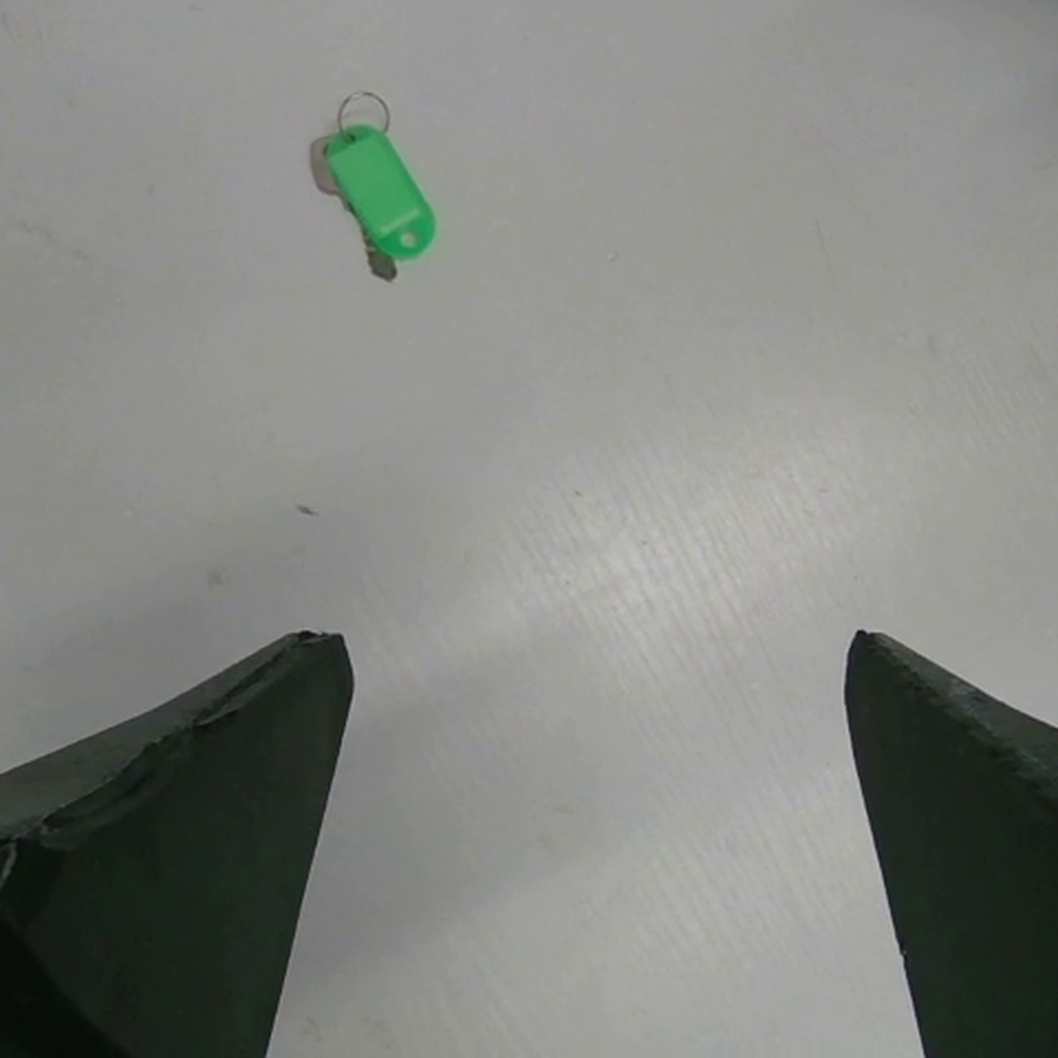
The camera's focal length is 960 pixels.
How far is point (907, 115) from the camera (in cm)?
34.3
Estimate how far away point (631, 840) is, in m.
0.320
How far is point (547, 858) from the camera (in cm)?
31.7
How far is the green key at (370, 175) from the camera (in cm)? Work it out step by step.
True size ~ 4.8 cm
Opposite edges: (344, 131), (417, 253)
Size in pixels = sqrt((417 - 344)**2 + (253 - 131)**2) = 142 px
Depth = focal length * true size / size in pixels = 960 * 4.8 / 142 = 32.5 cm
